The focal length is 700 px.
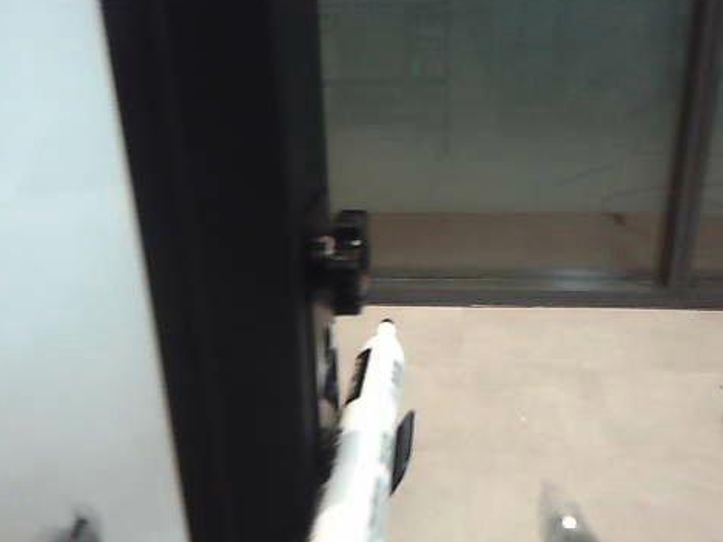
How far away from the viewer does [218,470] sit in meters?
0.16

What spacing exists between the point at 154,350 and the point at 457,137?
5.513 ft

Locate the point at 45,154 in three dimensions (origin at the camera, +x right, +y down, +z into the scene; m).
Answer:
(-0.063, -0.023, 0.143)

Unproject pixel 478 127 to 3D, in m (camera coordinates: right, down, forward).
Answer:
(0.297, -0.366, 1.760)

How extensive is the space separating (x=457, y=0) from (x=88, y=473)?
1.64 meters

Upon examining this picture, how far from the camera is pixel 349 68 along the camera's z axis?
171.8 centimetres

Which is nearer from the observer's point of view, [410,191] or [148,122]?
[148,122]

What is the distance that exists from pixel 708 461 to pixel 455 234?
2.700 feet

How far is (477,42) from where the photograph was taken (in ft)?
5.48

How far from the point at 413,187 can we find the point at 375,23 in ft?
1.39

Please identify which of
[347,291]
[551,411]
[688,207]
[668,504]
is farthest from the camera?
[688,207]

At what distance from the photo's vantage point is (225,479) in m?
0.16

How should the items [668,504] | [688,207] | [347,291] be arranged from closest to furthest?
[347,291], [668,504], [688,207]

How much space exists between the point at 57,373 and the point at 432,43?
163.8cm

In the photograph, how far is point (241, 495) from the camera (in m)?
0.16

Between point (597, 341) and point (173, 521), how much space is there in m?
1.74

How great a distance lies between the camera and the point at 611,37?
1642 millimetres

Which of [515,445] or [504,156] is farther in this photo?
[504,156]

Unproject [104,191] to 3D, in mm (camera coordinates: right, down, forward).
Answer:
(-52, -16, 145)

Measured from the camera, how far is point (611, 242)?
1.88 metres

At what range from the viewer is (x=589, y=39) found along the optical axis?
1.65 m

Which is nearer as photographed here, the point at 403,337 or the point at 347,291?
the point at 347,291

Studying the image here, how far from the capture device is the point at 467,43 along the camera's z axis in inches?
65.90
